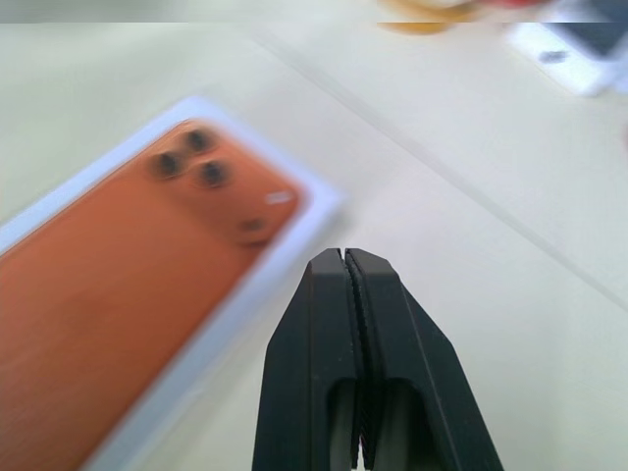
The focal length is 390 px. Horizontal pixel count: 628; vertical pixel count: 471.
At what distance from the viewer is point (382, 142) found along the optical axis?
0.840 feet

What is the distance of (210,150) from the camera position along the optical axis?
195mm

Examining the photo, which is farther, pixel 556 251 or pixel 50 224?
pixel 556 251

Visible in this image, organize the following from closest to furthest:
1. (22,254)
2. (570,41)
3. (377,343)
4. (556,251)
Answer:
(377,343) < (22,254) < (556,251) < (570,41)

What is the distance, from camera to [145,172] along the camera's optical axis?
18.2 cm

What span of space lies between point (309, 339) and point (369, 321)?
0.011 m

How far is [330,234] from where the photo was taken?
0.675 feet

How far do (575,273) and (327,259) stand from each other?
0.229m

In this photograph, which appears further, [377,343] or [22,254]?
[22,254]

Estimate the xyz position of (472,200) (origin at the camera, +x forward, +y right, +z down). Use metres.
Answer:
(0.252, 0.107, -0.023)

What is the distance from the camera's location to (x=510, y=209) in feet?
0.842

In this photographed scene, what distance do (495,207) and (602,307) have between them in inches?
3.45

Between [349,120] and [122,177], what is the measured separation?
14.8 centimetres

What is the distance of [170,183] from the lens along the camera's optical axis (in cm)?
18.2

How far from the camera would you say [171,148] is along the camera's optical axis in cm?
19.1

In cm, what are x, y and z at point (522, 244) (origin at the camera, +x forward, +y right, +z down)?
(24.4, 13.5, 0.6)

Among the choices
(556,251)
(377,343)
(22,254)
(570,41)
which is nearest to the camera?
(377,343)

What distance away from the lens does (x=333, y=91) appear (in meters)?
0.269

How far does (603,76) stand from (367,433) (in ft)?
1.444

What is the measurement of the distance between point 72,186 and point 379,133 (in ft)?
0.601

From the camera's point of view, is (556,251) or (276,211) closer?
(276,211)

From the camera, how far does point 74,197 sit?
7.20 inches

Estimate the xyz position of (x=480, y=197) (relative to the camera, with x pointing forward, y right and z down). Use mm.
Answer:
(255, 113, -25)
